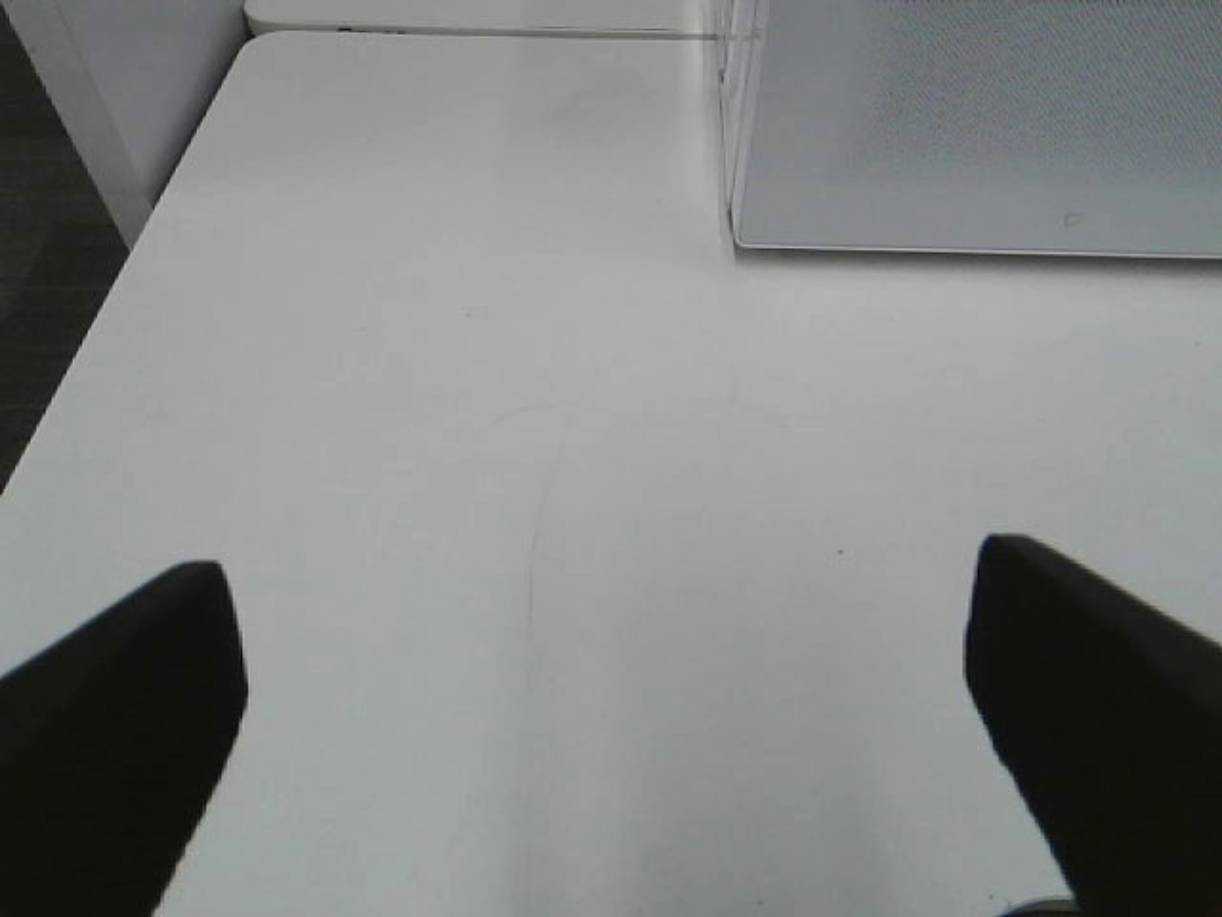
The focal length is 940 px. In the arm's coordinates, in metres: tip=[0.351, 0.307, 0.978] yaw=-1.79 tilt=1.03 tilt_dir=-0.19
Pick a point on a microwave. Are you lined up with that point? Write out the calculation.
Microwave: at (974, 125)
Going straight down, the gripper lands: below the image
Error right in the image ≈ 0.179 m
Error up in the image ≈ 0.359 m
Image right, in the arm's axes = (cos(yaw), sin(yaw)) = (cos(-1.79), sin(-1.79)) = (-0.217, -0.976)
Image up, in the arm's axes = (-sin(yaw), cos(yaw)) = (0.976, -0.217)
Move = error right · image right + error up · image up = 0.179 · (-0.217, -0.976) + 0.359 · (0.976, -0.217) = (0.312, -0.253) m
Goal = tip + move = (0.351, 0.307) + (0.312, -0.253) = (0.663, 0.054) m
Length of the move = √(0.312² + (-0.253)²) = 0.402 m
Lined up (within 0.02 m)? 0.402 ≥ 0.02, so no
